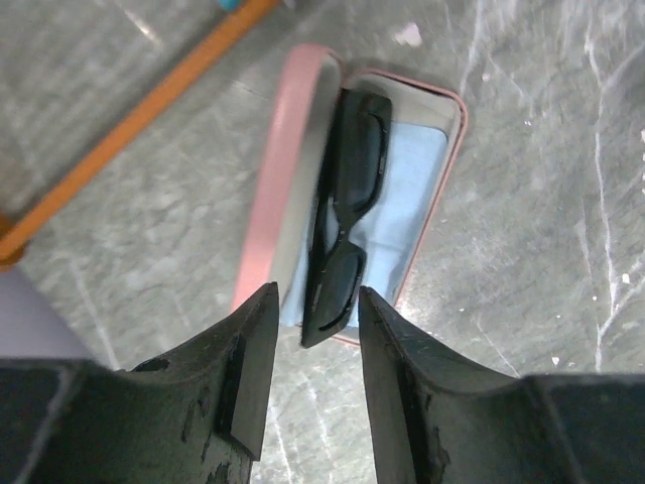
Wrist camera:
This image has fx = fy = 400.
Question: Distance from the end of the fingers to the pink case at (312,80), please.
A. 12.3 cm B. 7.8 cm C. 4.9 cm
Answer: B

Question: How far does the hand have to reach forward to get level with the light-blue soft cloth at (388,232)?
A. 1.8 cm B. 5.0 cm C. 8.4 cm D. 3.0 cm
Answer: C

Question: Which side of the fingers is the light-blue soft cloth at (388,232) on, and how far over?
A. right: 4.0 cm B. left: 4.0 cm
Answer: A

